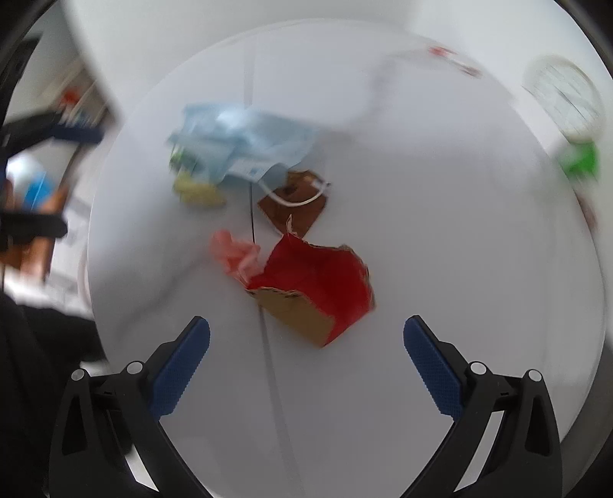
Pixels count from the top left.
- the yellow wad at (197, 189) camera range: 20 centimeters
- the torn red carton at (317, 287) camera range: 17 centimeters
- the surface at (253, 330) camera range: 18 centimeters
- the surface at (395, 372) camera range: 18 centimeters
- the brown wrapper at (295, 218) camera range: 21 centimeters
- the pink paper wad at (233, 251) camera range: 18 centimeters
